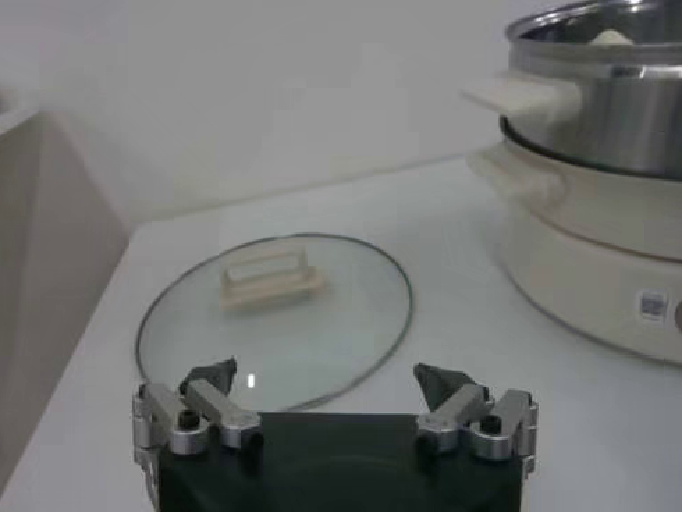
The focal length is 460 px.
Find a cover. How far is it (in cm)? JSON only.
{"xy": [274, 320], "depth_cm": 45.2}
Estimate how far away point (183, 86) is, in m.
0.626
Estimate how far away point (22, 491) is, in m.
0.339
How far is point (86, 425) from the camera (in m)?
0.381
